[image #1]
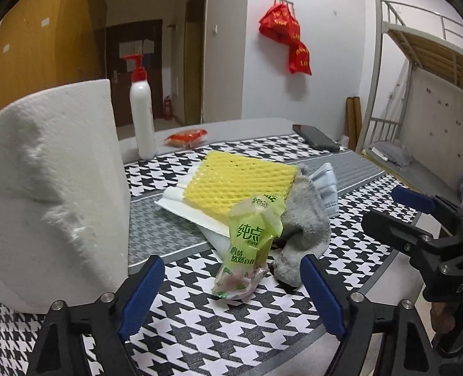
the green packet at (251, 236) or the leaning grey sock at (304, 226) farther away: the leaning grey sock
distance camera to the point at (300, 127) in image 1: 51.5 centimetres
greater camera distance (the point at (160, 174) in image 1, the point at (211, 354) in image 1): the point at (160, 174) in image 1
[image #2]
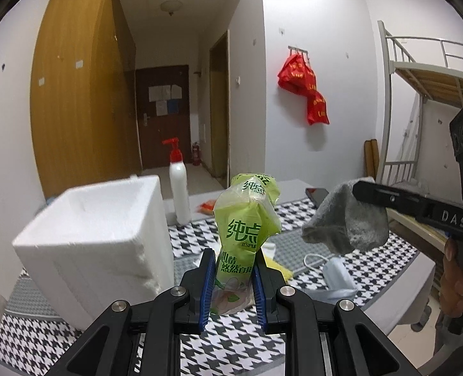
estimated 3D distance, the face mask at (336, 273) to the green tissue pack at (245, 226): 25.3 centimetres
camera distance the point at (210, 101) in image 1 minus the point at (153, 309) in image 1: 171.8 centimetres
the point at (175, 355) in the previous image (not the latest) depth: 9.8 centimetres
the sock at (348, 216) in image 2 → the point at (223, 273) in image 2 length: 12.7 centimetres
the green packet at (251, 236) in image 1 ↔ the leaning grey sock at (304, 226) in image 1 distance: 5.8 centimetres
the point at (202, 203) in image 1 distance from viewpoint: 20.6 centimetres
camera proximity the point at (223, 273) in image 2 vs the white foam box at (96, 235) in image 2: the point at (223, 273) in image 2
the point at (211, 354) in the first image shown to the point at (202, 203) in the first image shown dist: 14.7 centimetres
